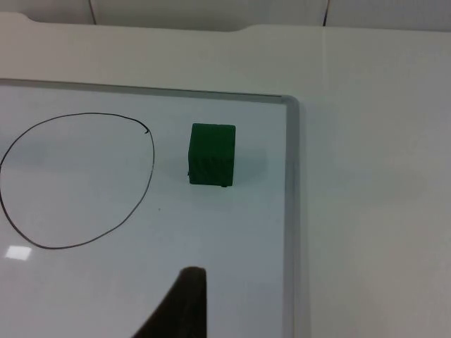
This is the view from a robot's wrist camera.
Q: What's the actual width across the green cube at (211, 155)?
A: 4.8 cm
Q: How long is the green cube at (211, 155), measured along its longest visible side?
A: 6.7 cm
Q: Depth to the green cube at (211, 155), please.
A: 44.7 cm
